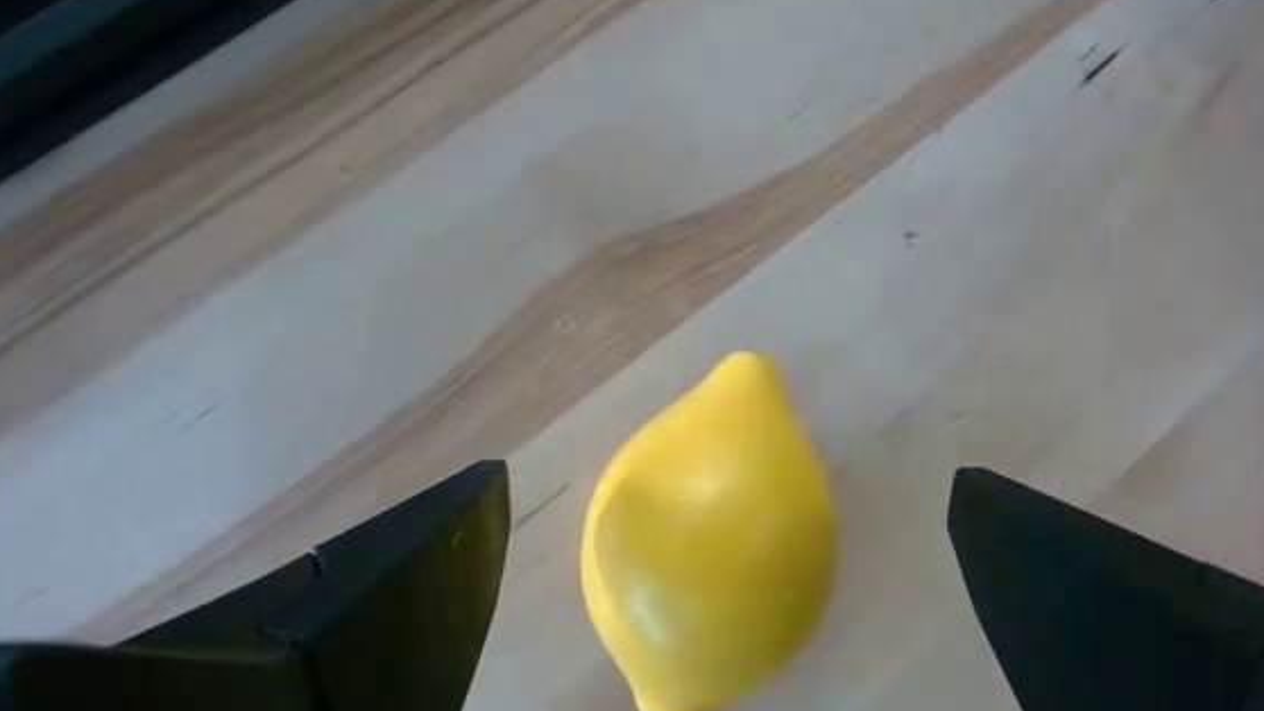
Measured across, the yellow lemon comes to 4.6 cm.
